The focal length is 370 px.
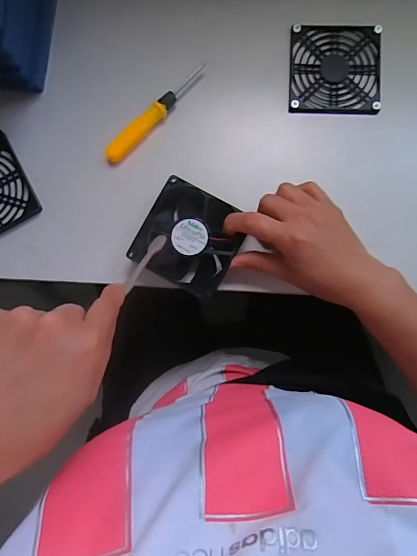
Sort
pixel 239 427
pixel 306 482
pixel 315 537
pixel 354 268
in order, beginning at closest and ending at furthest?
pixel 315 537 → pixel 306 482 → pixel 239 427 → pixel 354 268

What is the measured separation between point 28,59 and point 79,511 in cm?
39.6

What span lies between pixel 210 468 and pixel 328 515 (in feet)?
0.225

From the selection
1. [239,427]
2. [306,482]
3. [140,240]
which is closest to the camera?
[306,482]

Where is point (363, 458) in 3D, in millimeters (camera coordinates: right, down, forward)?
(94, 109, 226)

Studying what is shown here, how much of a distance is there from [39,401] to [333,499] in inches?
6.79

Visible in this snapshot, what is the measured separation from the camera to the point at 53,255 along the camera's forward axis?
1.281 feet

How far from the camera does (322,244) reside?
323 mm

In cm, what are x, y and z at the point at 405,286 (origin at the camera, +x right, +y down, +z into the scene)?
(17.8, 0.7, 33.8)

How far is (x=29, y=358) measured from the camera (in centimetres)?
20.2

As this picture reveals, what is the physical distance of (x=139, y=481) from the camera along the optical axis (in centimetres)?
22.9

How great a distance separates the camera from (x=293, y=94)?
38.2 centimetres

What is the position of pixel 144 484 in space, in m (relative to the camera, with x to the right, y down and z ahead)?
(-0.039, 0.126, 0.227)

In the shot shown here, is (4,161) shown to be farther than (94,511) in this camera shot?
Yes

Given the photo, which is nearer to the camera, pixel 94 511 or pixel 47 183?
pixel 94 511

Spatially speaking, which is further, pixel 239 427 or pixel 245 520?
pixel 239 427

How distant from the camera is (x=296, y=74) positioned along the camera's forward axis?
38.4cm

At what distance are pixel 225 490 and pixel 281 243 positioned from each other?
0.194 meters

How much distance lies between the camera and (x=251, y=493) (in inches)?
8.49

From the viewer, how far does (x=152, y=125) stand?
384 millimetres

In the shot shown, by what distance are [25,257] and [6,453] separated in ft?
0.766

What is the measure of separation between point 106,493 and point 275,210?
0.254 meters

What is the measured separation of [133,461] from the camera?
240 millimetres
